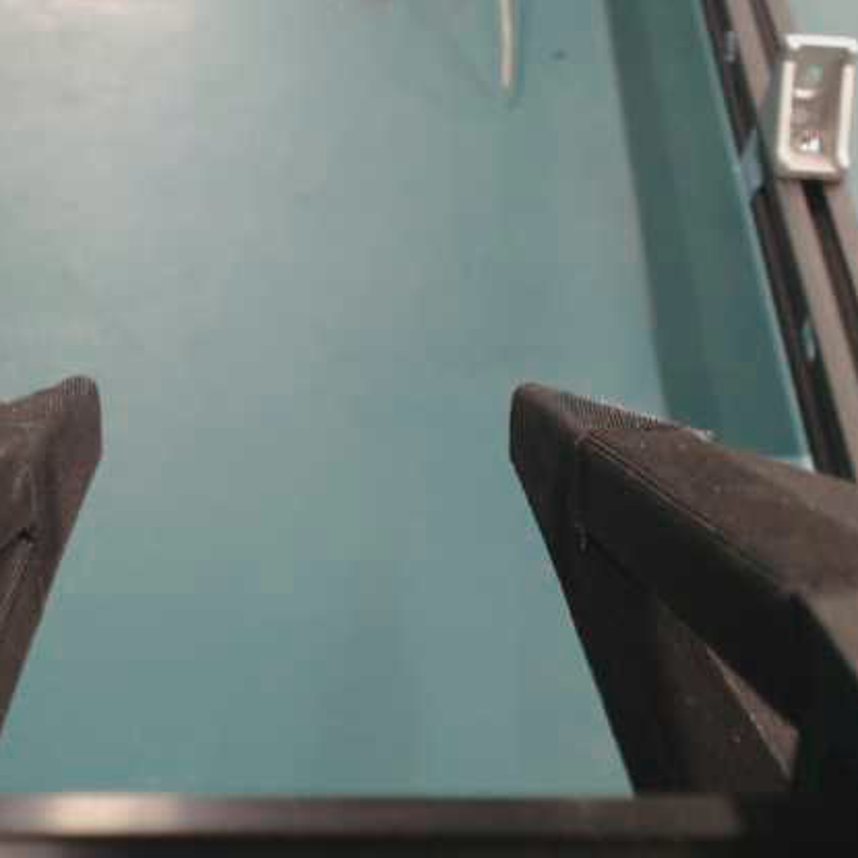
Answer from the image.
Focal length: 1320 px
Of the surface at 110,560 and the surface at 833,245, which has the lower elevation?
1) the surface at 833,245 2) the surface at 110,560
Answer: 2)
